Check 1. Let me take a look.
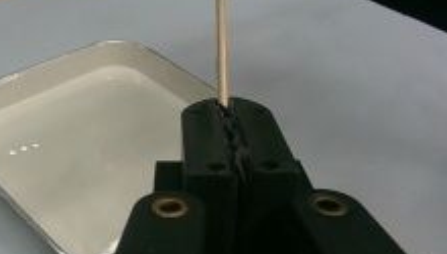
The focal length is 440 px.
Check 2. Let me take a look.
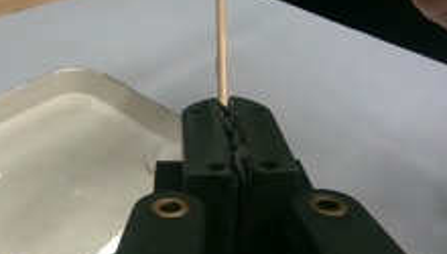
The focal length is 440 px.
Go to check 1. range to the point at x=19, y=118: 25.9 cm
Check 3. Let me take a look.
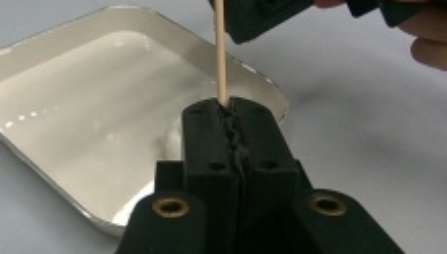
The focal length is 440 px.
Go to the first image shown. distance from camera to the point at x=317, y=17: 46.7 cm
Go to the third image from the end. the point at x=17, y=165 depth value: 23.3 cm
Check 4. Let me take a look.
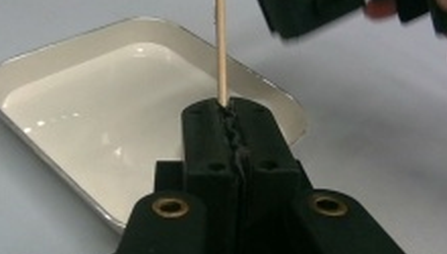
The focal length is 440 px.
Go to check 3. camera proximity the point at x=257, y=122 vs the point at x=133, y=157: The point at x=257, y=122
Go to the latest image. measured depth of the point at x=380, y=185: 27.4 cm
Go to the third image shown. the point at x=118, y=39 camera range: 31.0 cm
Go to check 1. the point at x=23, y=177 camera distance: 22.7 cm
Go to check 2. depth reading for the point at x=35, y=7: 46.0 cm
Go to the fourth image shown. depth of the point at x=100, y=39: 29.5 cm
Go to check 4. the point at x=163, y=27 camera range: 32.1 cm
